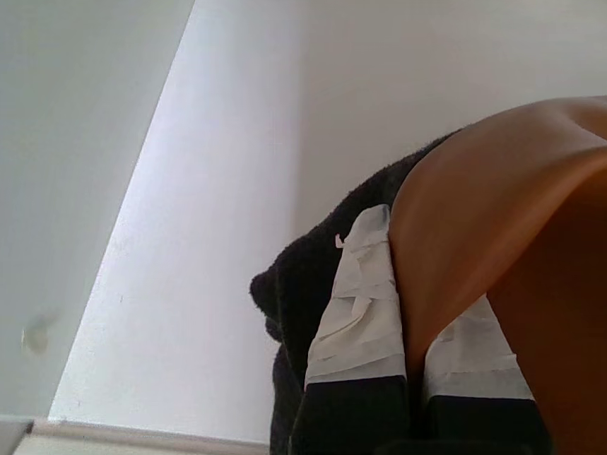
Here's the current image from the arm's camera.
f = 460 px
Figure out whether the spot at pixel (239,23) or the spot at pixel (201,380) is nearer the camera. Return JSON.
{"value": "spot at pixel (201,380)"}
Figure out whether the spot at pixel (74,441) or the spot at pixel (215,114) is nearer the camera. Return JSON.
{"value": "spot at pixel (74,441)"}
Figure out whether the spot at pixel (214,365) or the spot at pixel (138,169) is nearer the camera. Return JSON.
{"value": "spot at pixel (214,365)"}
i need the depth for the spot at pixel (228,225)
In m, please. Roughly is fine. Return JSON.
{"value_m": 0.36}
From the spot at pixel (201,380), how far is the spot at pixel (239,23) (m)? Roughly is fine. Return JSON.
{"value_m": 0.31}
